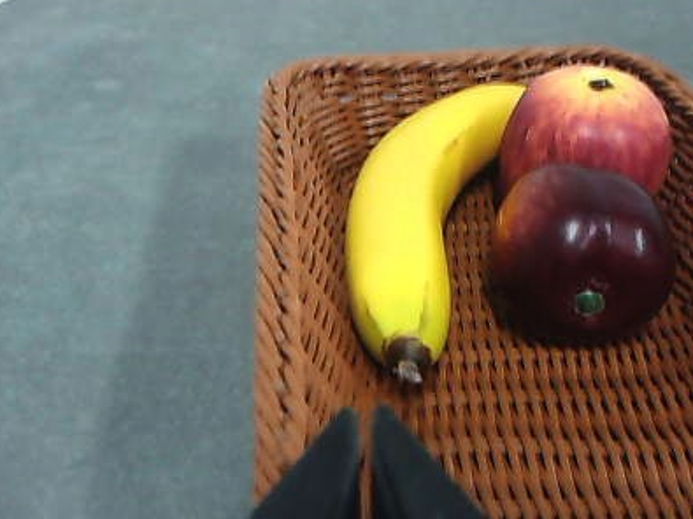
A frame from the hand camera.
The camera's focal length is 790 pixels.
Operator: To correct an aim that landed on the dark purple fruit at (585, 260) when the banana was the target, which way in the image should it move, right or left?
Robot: left
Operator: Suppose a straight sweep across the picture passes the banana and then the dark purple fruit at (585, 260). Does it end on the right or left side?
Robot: right
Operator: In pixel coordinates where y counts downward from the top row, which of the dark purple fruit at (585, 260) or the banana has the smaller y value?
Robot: the banana
